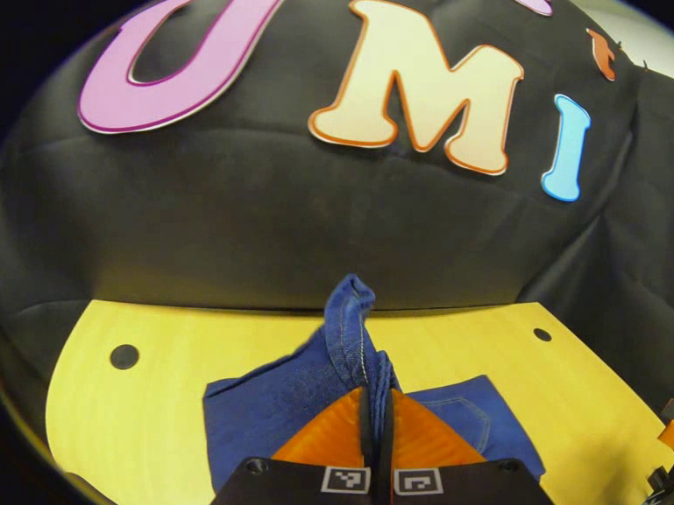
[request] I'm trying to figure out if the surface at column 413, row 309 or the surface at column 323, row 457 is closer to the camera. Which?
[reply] surface at column 323, row 457
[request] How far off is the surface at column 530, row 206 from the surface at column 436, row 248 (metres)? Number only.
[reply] 0.234
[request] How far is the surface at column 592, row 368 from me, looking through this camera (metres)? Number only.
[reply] 0.370
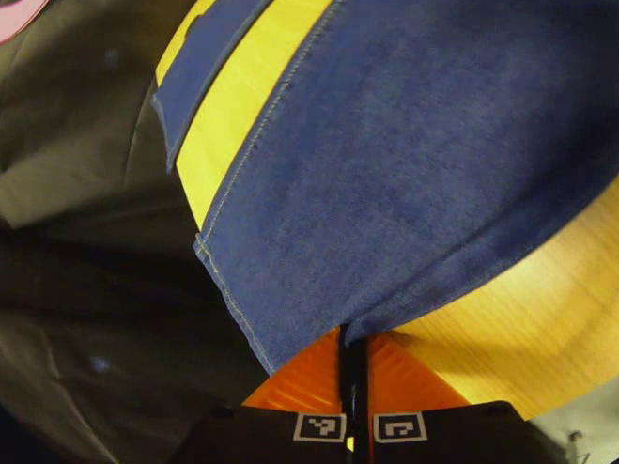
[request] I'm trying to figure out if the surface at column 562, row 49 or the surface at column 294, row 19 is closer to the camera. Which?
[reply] surface at column 562, row 49
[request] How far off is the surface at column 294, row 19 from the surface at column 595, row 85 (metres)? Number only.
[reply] 0.214
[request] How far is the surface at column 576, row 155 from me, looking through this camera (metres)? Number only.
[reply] 0.067
